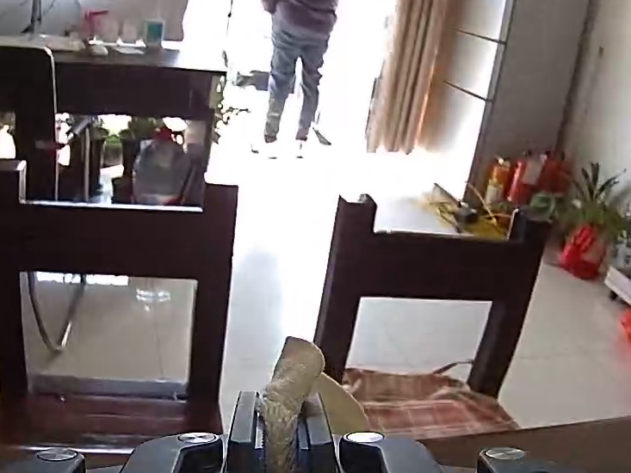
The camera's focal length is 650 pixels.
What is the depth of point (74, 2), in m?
2.488
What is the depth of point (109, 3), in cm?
256.1
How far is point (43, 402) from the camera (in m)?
1.043
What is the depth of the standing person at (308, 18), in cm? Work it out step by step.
True size ≈ 42.0 cm
Edge pixels: (262, 6), (334, 25)
Size in pixels = √((334 − 262)² + (25 − 6)²) = 74 px
Depth = focal length × true size ÷ size in pixels = 650 × 42.0 ÷ 74 = 368.9 cm
